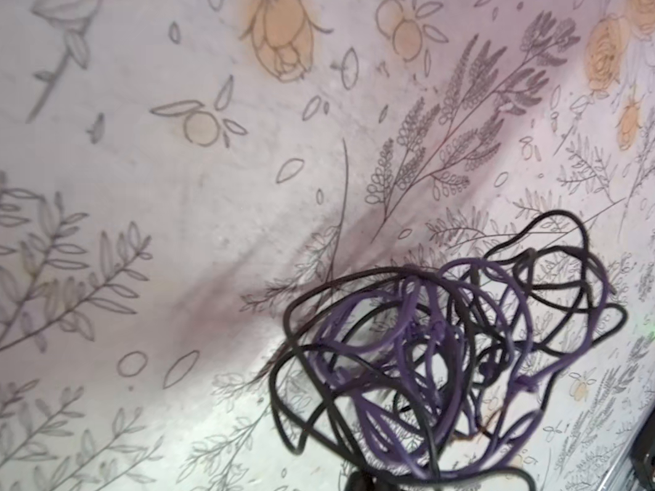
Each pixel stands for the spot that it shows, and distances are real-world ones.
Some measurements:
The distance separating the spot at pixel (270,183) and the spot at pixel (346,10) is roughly 0.047 m.
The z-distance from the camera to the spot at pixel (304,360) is 0.120 m.
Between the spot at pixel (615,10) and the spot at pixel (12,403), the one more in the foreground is the spot at pixel (12,403).
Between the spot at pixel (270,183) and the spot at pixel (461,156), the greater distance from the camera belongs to the spot at pixel (461,156).
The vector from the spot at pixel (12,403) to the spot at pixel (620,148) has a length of 0.239 m.
